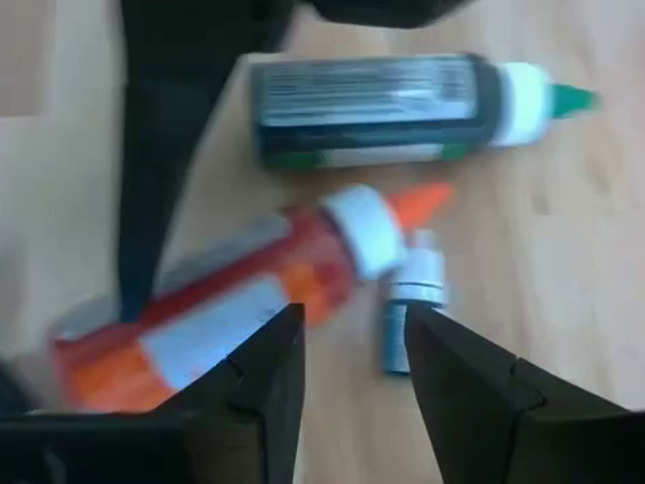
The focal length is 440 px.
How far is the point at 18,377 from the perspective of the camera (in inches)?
5.11

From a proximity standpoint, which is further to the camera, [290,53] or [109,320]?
[290,53]

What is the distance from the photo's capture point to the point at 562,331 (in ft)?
0.492

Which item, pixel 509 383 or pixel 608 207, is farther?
pixel 608 207

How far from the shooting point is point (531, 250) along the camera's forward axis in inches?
6.19

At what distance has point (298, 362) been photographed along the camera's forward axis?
3.43 inches

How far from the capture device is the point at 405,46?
177mm

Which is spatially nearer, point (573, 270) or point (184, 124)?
point (184, 124)

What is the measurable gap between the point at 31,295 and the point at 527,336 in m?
0.164

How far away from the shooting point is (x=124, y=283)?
0.094 m

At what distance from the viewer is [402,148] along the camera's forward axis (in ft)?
0.459

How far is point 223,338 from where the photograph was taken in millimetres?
111

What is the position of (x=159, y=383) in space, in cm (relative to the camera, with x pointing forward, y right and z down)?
(10.7, -4.0, 3.5)

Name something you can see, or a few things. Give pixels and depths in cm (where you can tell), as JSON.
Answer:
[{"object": "orange-red food coloring bottle", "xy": [219, 303], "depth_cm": 11.1}, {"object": "tiny blue dropper", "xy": [401, 320]}]

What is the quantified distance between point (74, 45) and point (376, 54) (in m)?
0.117

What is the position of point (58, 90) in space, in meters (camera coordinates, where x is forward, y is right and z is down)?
(0.160, -0.098, -0.056)

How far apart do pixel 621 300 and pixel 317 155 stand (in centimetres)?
11.8

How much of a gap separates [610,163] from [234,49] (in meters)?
0.157
